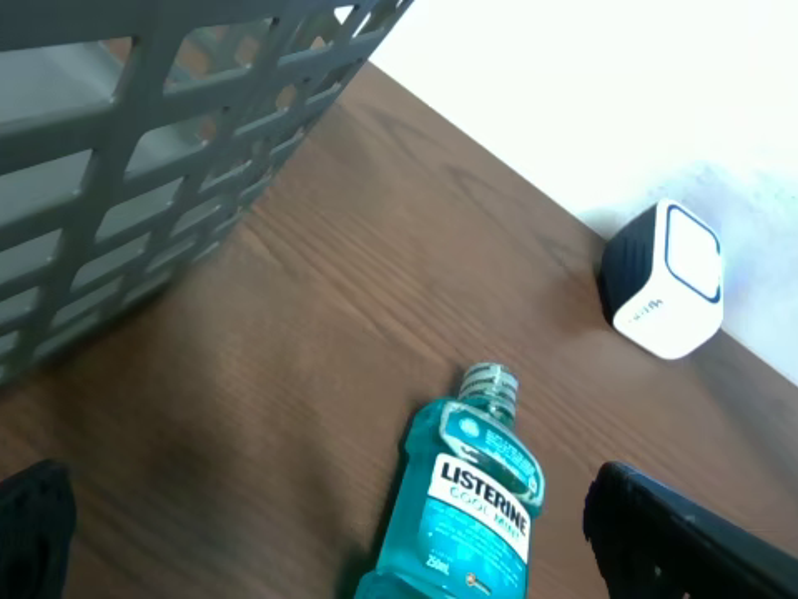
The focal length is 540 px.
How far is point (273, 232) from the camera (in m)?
0.326
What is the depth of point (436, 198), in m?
0.453
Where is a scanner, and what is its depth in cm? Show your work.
Position in the image: (664, 278)
Opposite edges: (616, 232), (715, 331)
Size in pixels = √((715 - 616)² + (331 - 232)²) = 140 px
True size ≈ 12.3 cm
Distance from the camera = focal length · true size / size in pixels = 540 · 12.3 / 140 = 47.4 cm
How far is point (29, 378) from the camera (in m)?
0.206
